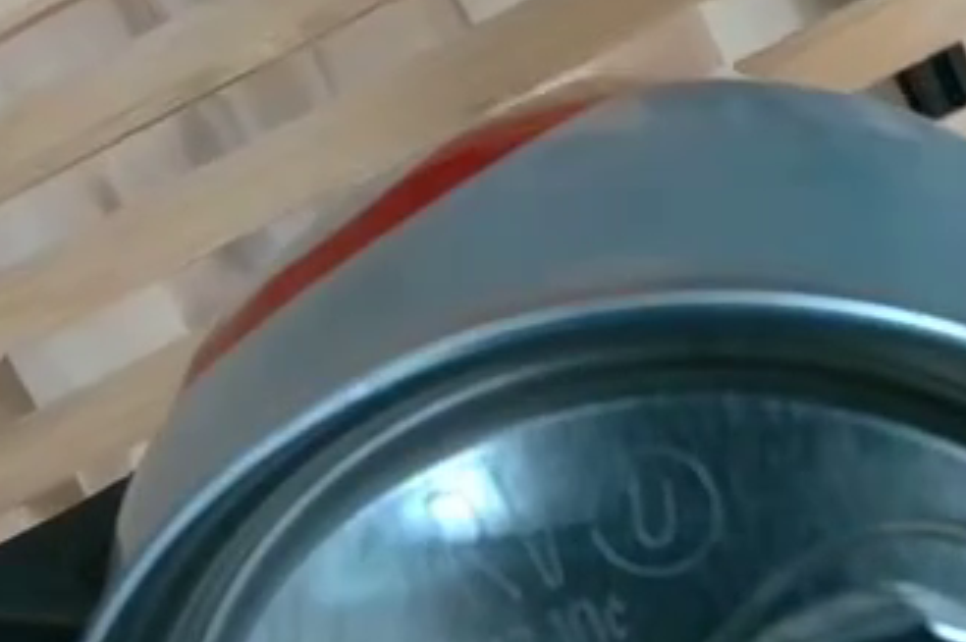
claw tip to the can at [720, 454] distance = 60 mm
